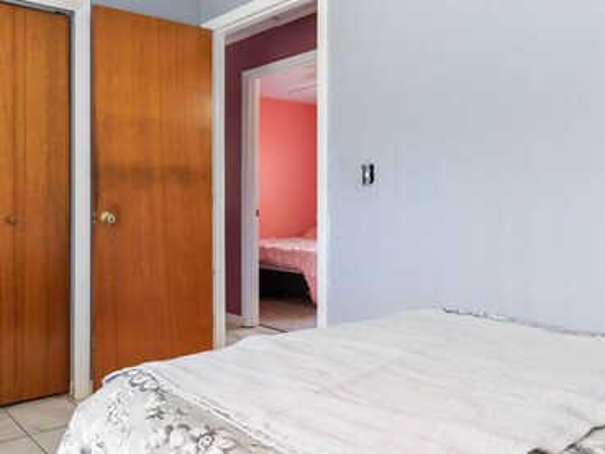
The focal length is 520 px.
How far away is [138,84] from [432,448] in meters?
2.52

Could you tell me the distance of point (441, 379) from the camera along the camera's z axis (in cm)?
102

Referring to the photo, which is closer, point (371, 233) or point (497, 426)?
point (497, 426)

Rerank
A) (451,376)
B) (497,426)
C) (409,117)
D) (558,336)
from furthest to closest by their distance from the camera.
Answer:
(409,117)
(558,336)
(451,376)
(497,426)

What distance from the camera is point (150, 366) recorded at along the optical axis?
40.1 inches

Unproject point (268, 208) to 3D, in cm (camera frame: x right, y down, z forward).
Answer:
(-43, -22, 627)

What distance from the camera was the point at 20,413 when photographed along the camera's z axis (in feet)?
8.12

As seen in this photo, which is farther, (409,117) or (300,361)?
(409,117)

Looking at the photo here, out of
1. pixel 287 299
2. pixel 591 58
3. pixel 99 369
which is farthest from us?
pixel 287 299

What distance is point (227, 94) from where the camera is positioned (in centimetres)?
446

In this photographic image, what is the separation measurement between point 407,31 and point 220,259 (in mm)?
1736

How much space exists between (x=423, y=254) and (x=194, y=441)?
1.56 m

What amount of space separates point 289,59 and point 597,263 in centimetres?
277

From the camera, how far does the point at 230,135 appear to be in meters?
4.39

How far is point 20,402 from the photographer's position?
259cm

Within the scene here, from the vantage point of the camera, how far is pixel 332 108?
8.05ft

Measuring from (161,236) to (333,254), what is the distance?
3.31ft

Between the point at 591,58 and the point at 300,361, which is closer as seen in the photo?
the point at 300,361

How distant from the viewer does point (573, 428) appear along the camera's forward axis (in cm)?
84

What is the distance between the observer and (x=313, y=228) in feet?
21.6

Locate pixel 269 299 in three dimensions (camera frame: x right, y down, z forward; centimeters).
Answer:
(-37, 76, 563)

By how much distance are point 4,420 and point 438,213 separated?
2.19 m

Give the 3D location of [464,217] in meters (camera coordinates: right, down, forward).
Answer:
(0.58, -0.04, 2.05)
